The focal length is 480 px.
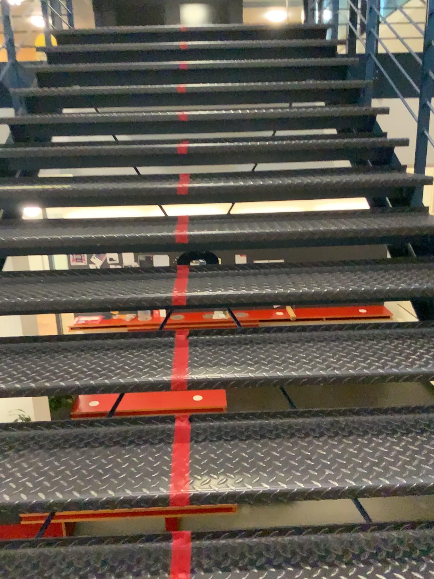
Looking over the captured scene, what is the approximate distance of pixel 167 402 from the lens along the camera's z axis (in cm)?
152

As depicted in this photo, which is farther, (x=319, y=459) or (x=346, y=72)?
(x=346, y=72)

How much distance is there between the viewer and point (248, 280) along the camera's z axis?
1797 mm

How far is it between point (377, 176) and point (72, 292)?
59.8 inches

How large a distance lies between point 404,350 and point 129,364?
2.93 ft

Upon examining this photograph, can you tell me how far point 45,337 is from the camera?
172cm

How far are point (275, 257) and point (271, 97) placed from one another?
1.29 metres

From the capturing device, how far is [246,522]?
1259mm

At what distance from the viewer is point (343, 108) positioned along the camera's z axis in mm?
2826

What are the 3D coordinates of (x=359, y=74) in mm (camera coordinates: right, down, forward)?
(895, -1300, 2992)

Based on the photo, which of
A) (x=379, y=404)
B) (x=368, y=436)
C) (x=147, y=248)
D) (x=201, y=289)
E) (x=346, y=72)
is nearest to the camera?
(x=368, y=436)

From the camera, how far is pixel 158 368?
151 cm

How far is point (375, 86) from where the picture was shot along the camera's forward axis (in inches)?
114

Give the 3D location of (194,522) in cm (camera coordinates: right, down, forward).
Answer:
(-6, 62, 124)

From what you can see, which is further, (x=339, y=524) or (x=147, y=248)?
(x=147, y=248)

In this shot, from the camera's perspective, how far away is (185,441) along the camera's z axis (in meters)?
1.39

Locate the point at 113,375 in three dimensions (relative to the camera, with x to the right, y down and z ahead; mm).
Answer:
(-317, 284, 1477)

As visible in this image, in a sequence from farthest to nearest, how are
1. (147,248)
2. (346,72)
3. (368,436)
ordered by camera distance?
(346,72) → (147,248) → (368,436)

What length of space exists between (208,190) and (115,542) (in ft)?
5.23

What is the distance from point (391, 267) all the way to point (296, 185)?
0.65m

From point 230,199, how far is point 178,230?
0.35 meters

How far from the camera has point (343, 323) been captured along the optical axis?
1746 millimetres

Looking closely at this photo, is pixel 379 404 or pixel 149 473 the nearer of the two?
pixel 149 473
